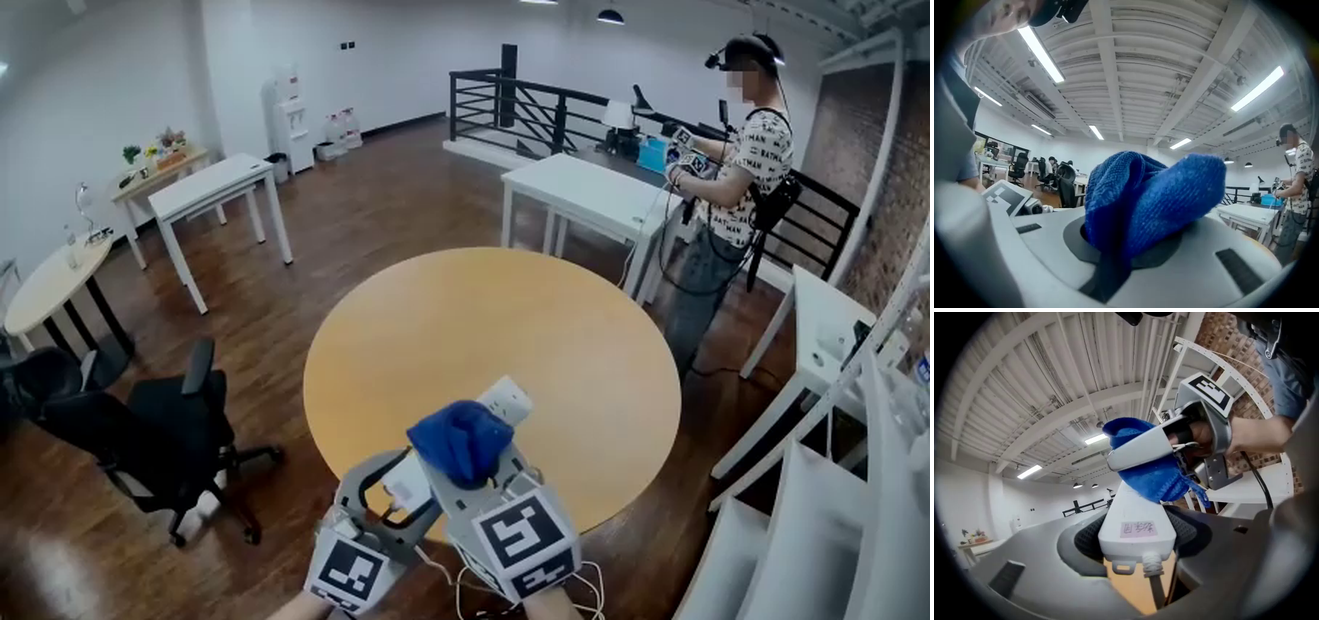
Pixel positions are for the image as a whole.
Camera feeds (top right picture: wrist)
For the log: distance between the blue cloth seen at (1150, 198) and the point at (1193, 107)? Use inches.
107.6 in

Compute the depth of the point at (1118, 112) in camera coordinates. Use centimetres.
234.4 cm

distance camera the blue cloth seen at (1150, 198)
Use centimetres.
7.7 cm

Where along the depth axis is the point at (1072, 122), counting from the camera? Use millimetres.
3546 mm

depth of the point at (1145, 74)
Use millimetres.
1360 mm

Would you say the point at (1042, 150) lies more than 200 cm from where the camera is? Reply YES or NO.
YES

